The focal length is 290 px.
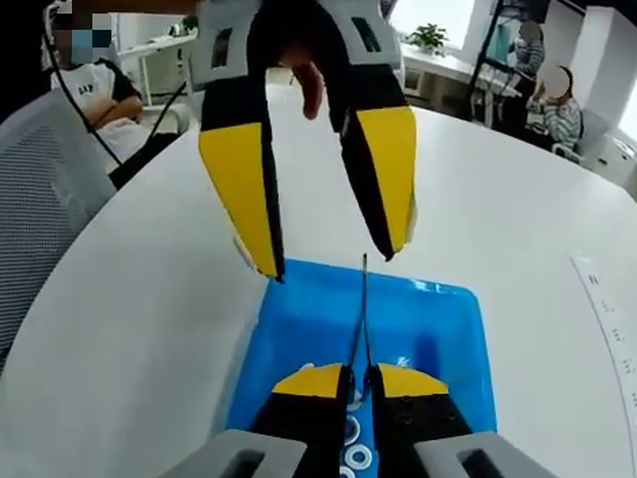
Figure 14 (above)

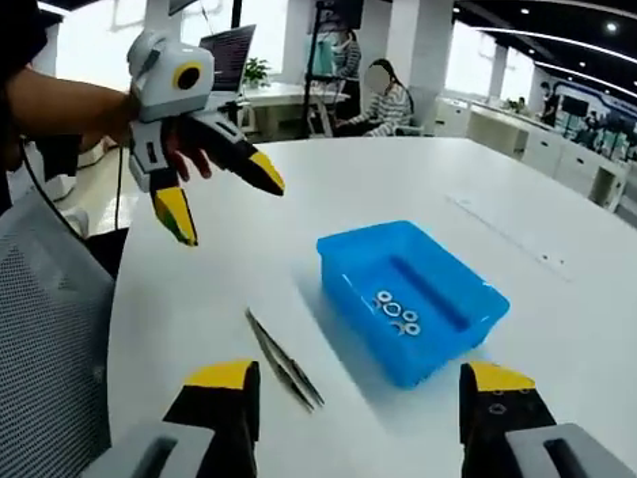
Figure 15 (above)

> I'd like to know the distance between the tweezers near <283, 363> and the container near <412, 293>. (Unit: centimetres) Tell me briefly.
Close to 15.9 centimeters.
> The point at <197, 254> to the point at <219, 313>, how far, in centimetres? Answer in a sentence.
It's about 11.0 centimeters.
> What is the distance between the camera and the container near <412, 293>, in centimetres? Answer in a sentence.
The camera is 30.0 centimeters from the container near <412, 293>.
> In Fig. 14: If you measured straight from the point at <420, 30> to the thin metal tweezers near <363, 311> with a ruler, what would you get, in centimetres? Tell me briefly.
About 314.7 centimeters apart.
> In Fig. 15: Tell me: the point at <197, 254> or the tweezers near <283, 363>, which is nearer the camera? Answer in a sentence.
It looks like the tweezers near <283, 363> is nearer.
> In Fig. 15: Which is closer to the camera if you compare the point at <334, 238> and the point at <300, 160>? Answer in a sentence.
The point at <334, 238> is nearer the lens.
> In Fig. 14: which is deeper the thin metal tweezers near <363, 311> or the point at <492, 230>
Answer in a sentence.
The point at <492, 230> is farther.
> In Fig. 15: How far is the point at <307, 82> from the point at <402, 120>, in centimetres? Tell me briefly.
Around 82.2 centimeters.
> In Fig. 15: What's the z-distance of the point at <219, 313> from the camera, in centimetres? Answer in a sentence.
That's 27.3 centimeters.
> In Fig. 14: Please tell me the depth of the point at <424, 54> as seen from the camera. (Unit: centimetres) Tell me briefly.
Roughly 205.3 centimeters from the viewpoint.
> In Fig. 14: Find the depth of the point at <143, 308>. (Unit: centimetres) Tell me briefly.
About 18.6 centimeters.
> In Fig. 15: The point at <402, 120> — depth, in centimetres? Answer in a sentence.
It's about 207.5 centimeters away.
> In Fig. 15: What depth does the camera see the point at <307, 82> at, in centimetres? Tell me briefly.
176.7 centimeters, roughly.
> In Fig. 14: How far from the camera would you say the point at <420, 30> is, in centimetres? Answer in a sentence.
I'd estimate 223.2 centimeters.
